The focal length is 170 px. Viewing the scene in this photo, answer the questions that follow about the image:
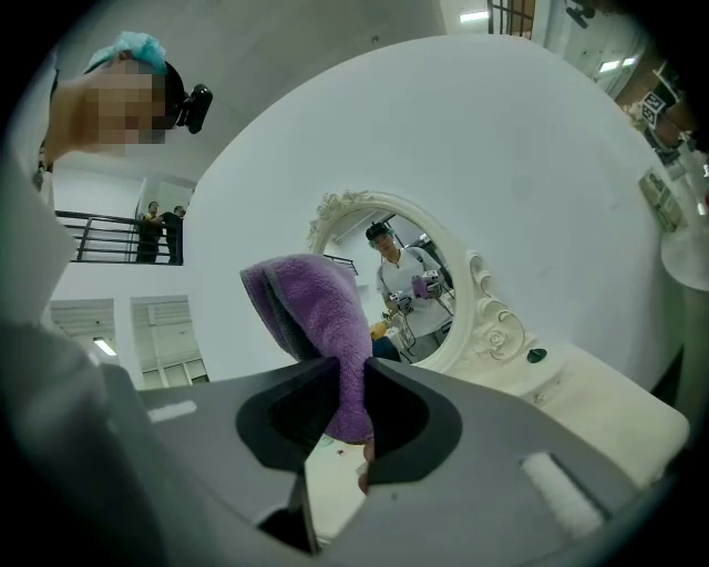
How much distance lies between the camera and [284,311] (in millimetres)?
112

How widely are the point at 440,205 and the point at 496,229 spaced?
0.175 meters

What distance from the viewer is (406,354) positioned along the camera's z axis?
53.7 cm

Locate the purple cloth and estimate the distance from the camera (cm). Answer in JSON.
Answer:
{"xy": [320, 315], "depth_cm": 11.0}

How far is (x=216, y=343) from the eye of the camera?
1194 mm

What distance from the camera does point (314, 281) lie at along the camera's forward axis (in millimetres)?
113

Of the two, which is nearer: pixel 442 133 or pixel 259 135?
pixel 442 133

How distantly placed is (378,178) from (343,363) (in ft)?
1.913

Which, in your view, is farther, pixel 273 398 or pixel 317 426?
pixel 317 426

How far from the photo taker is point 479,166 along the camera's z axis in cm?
38.3

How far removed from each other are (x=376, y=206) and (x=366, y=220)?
6.7 centimetres

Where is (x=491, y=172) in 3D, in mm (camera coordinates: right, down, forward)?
(410, -319, 369)

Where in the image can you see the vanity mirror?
[412,291]

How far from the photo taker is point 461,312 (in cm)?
42.2

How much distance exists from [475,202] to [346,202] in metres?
0.411

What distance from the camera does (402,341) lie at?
54.4 cm

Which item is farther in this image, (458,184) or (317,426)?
(458,184)

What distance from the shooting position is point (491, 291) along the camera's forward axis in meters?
0.378

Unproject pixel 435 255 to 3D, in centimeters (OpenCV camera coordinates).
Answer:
(24.6, -7.0, 47.4)
